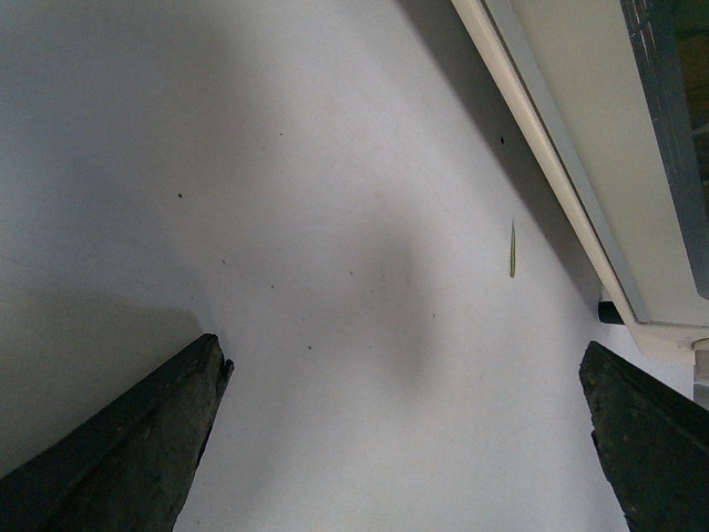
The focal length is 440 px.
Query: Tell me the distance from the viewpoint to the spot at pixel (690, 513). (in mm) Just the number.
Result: 70
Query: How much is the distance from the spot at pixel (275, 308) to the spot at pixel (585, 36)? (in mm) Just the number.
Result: 118
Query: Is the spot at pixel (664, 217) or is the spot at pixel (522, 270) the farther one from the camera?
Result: spot at pixel (522, 270)
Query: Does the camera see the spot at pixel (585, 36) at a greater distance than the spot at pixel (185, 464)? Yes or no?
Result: yes
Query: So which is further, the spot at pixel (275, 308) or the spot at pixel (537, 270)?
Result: spot at pixel (537, 270)
